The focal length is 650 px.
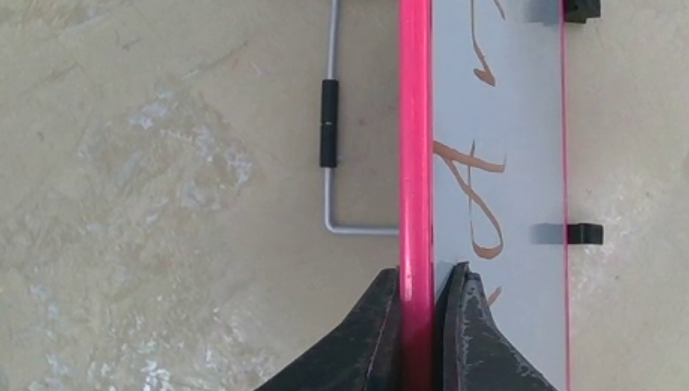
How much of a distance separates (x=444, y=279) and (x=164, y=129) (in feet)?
0.998

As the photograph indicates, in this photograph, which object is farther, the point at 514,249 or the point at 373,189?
the point at 373,189

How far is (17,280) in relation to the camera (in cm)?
39.7

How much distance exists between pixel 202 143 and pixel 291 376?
0.329m

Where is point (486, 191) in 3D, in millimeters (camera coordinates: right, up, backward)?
(41, 1, -183)

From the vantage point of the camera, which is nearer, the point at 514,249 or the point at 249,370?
the point at 514,249

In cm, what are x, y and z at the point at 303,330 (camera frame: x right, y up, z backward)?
(-2.3, -8.1, -40.2)

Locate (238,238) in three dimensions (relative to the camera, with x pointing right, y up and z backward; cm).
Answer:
(-6.1, -2.6, -40.3)

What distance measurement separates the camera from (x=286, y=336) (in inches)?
15.79

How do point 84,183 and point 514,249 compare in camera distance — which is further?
point 84,183

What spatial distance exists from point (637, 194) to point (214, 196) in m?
0.275

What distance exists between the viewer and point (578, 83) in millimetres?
416

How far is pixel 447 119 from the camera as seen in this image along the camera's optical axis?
14.1cm

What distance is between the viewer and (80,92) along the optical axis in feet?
1.323

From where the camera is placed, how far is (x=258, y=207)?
40.4 centimetres

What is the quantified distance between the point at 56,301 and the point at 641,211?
1.199 feet

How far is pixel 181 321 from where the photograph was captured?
400mm

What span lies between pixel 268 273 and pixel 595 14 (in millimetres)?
266

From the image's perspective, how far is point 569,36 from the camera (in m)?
0.417

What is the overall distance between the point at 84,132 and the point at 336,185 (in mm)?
147

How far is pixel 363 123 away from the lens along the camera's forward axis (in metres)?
0.409
